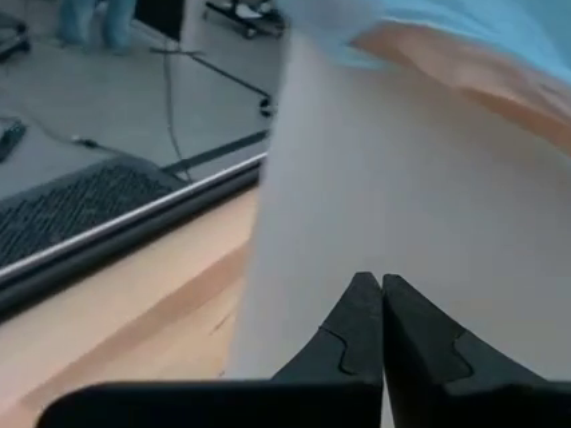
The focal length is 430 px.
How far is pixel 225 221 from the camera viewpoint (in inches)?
17.35

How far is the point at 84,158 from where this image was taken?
6.580 ft

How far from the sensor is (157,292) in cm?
34.9

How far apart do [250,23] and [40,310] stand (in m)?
4.479

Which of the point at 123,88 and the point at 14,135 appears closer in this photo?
the point at 14,135

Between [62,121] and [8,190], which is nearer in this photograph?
[8,190]

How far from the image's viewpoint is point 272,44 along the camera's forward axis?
4359 mm

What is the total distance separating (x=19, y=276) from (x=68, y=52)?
3.036m

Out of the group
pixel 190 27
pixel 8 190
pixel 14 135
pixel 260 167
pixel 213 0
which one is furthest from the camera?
pixel 213 0

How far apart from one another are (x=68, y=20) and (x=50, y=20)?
1.367 feet

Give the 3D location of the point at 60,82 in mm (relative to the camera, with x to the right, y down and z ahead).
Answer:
(-1209, -719, 2557)

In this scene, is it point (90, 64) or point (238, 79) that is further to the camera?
point (238, 79)

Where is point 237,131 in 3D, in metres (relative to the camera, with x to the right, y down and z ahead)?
(-0.268, -0.480, 2.608)

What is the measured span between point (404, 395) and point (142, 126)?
8.104 feet

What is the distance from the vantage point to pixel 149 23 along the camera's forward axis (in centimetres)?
354.3

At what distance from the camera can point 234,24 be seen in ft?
15.011

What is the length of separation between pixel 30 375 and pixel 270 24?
4.834 meters

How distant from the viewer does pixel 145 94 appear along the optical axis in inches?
106.37

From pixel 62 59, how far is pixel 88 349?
2.948 metres

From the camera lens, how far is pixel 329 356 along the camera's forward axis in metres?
0.064

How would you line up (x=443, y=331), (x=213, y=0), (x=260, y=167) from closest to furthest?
(x=443, y=331) → (x=260, y=167) → (x=213, y=0)

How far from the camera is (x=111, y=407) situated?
0.036m

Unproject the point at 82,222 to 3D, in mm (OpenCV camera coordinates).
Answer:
(-332, 15, 769)
